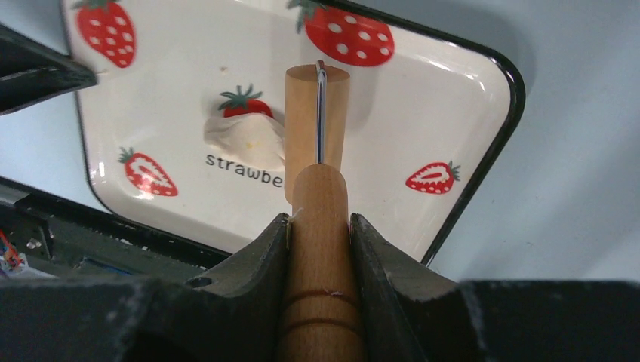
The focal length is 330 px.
The real-world distance between pixel (358, 312) and pixel (618, 95) is approximately 24.7 centimeters.
The camera is separated from pixel (552, 139) by 24.3 centimeters.
The distance between the lens and pixel (103, 161) is 33.6 centimeters.
Pixel (438, 108) is at a depth of 24.7 centimeters.
The 3D distance between pixel (103, 161) and pixel (260, 152) comes to 18.0 centimeters.
